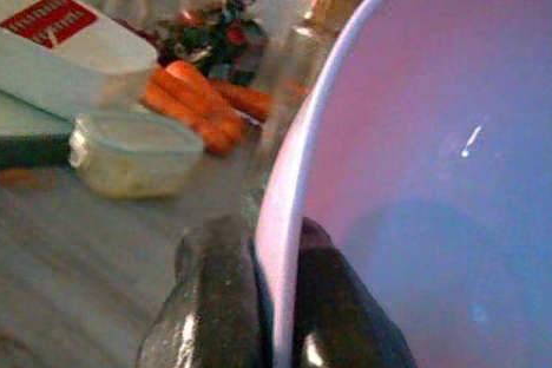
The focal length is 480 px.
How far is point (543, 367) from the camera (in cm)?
14.3
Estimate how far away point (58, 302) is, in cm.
22.8
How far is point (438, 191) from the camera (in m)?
0.14
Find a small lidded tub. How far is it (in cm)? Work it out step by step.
Location: (135, 153)
Opposite edges: (70, 155), (202, 155)
Size in the image = 202 − 70 = 132 px
True size ≈ 9.0 cm
Depth = focal length × true size / size in the image = 480 × 9.0 / 132 = 32.7 cm
